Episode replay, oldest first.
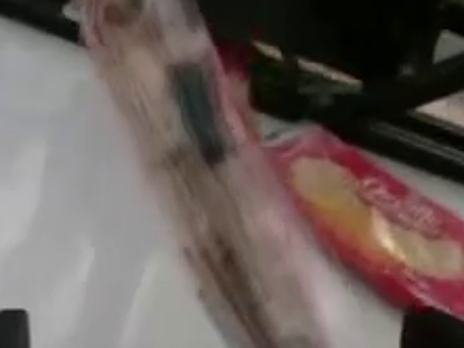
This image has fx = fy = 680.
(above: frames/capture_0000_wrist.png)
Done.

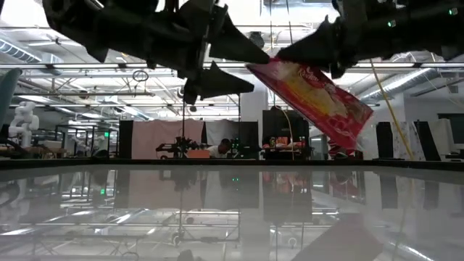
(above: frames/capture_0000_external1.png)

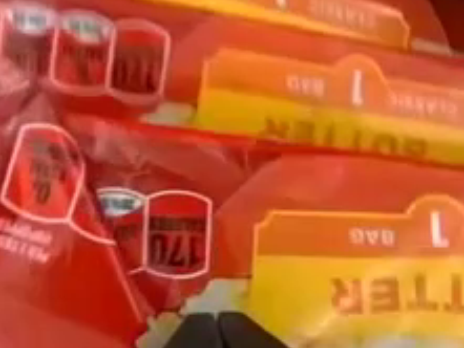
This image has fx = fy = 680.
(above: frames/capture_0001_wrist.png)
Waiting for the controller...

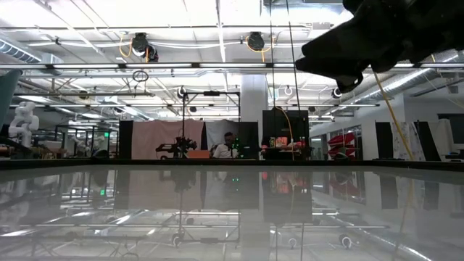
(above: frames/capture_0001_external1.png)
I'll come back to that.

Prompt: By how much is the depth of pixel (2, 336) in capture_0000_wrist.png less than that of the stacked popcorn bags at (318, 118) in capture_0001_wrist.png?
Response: 1.7in

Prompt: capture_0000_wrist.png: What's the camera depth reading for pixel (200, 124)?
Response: 4.2in

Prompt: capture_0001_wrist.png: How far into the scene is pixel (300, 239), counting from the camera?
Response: 4.5in

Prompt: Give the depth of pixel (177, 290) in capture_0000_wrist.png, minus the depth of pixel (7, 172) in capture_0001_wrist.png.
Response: 8.4in

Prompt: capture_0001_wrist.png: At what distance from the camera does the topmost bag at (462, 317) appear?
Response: 4.7in

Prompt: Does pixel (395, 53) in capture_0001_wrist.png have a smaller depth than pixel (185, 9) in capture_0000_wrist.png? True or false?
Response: false

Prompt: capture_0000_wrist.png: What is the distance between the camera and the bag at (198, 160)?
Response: 4.2in

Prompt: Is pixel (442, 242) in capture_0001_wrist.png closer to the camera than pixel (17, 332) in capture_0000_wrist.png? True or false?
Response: false

